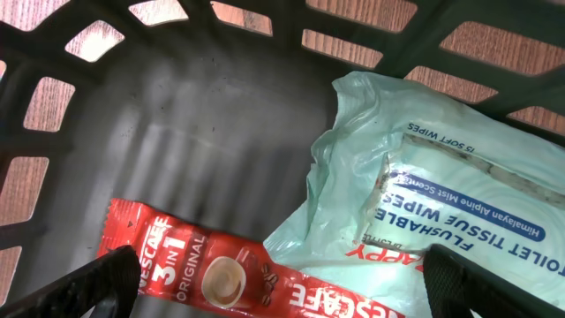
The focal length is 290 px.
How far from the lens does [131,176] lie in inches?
4.94

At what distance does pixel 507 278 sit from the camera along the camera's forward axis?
9.2 cm

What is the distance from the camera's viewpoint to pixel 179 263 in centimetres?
11.7

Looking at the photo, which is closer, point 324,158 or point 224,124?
point 324,158

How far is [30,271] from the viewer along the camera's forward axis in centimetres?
11.5

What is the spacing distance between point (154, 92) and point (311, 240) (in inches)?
3.52

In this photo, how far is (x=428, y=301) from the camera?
93 mm

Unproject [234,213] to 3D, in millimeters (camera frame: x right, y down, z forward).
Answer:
(-21, 23, 123)

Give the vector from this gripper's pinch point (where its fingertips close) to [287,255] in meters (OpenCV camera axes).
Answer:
(0.002, 0.000, 0.006)

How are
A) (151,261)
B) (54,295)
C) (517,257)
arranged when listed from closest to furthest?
1. (54,295)
2. (517,257)
3. (151,261)

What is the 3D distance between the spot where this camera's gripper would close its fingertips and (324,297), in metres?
0.03

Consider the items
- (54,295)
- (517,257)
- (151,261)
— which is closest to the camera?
(54,295)

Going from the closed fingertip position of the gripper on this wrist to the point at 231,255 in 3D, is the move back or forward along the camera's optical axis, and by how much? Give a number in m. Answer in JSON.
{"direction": "forward", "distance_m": 0.020}

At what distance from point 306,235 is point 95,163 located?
0.10 m

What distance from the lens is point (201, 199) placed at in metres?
0.12

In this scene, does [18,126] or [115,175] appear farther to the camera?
[115,175]

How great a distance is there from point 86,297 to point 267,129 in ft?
0.27

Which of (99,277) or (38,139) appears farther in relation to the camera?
(38,139)

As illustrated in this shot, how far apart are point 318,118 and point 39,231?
12.2cm

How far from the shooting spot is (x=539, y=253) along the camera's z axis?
3.61 inches

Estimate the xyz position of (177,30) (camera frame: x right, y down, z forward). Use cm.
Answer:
(-4.1, -5.0, 10.9)

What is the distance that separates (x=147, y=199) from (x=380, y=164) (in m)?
0.10

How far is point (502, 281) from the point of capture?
0.07m

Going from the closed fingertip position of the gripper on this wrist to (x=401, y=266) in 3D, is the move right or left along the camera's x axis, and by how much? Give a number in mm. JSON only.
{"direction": "right", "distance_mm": 41}

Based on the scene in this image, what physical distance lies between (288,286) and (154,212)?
0.06 meters

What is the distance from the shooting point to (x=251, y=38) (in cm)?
10.9

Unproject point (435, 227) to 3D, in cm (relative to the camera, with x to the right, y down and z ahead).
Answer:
(5.0, 2.2, 9.4)
